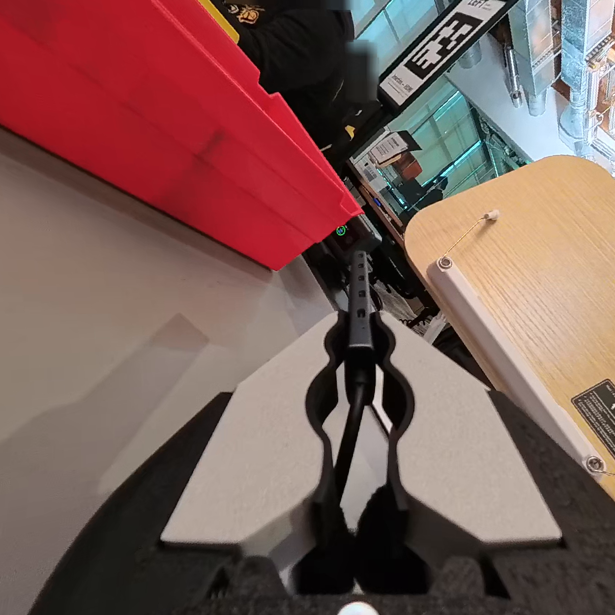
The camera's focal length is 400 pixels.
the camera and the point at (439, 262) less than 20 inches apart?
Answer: yes
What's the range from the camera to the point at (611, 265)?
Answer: ~33.1 centimetres
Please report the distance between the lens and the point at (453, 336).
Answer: ~194.1 centimetres
